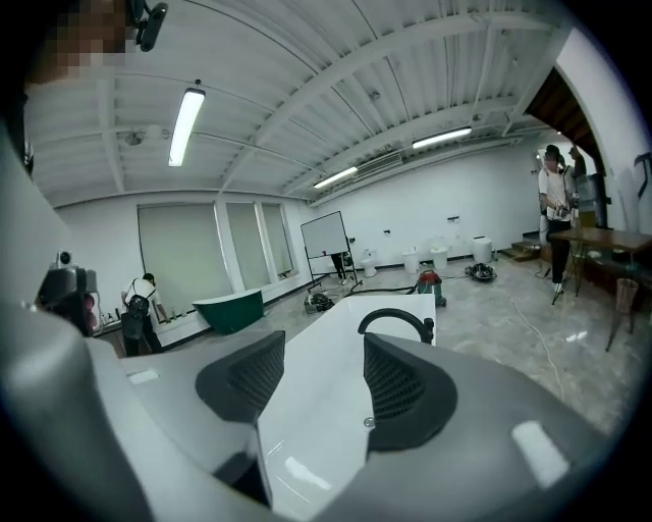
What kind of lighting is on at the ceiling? Long white tube-style lights
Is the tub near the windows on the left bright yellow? No, it's dark green
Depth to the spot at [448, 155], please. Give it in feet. 8.9ft.
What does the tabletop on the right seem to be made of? Brown wood
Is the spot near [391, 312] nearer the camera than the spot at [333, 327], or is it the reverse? The spot near [391, 312] is closest.
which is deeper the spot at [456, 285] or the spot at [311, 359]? It's the spot at [456, 285].
